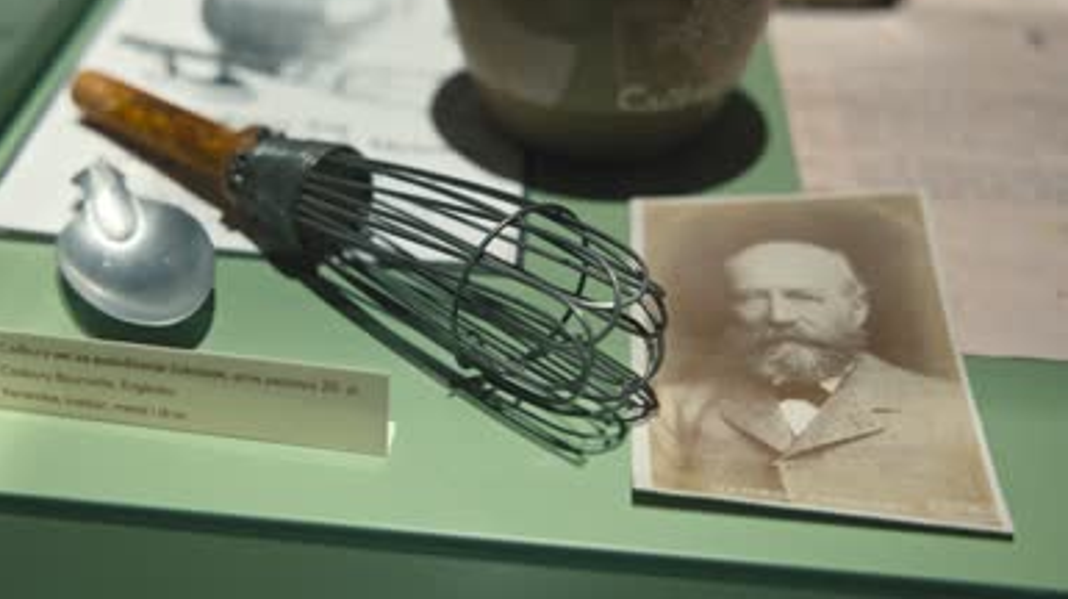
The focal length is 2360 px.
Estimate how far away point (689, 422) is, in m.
0.793
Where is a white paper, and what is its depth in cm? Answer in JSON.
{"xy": [287, 98], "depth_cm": 97.7}
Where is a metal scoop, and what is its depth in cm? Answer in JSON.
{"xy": [134, 253], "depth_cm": 84.2}
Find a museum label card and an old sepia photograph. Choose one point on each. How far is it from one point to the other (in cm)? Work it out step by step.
Museum label card: at (184, 389), depth ≈ 78.7 cm
Old sepia photograph: at (811, 364), depth ≈ 81.6 cm
Gap across the image ≈ 21.4 cm
Depth gap = 81.6 - 78.7 = 2.9 cm
Total distance = √(gap across the image² + depth gap²) = √(21.4² + 2.9²) = 21.6 cm
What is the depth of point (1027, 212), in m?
0.910
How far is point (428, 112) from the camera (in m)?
0.966
